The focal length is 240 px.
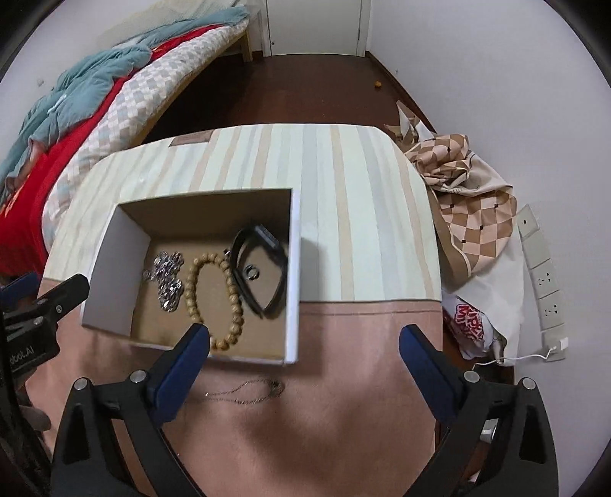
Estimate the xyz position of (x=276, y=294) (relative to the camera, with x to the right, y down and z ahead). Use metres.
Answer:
(-0.023, 0.029, 0.193)

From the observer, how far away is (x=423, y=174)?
0.522 m

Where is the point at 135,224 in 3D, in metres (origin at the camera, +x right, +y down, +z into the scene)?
(-0.175, -0.036, 0.199)

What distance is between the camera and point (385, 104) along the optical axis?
1106 mm

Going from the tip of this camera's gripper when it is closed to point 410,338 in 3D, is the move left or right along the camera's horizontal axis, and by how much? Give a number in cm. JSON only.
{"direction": "right", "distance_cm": 4.6}

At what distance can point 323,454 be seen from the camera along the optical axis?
0.147m

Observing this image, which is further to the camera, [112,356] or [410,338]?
[112,356]

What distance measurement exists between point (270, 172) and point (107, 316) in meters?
0.237

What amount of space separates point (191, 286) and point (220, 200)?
87mm

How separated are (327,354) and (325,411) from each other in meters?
0.050

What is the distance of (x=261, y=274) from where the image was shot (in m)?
0.211

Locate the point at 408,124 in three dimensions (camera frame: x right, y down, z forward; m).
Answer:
(0.343, -0.443, 0.621)

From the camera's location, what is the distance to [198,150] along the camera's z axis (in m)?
0.290

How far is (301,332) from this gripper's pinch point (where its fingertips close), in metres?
0.068

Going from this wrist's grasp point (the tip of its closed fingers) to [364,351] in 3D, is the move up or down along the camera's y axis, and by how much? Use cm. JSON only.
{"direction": "down", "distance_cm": 4.0}

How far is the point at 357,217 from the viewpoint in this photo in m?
0.237

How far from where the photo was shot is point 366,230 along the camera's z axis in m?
0.230

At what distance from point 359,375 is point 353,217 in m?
0.152

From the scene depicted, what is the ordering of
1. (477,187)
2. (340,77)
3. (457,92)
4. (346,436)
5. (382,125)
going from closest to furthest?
(346,436), (477,187), (457,92), (382,125), (340,77)

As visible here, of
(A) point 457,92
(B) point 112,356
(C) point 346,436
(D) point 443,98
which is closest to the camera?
(C) point 346,436

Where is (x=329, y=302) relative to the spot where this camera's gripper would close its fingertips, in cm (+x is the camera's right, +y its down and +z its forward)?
(2.1, 0.1, 7.3)

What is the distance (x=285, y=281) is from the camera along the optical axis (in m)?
0.200

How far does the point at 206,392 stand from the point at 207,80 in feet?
6.639

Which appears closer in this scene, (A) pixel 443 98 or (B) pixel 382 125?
(A) pixel 443 98

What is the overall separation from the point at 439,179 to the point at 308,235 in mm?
503

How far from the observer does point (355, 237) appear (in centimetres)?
22.8

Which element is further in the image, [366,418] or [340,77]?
[340,77]
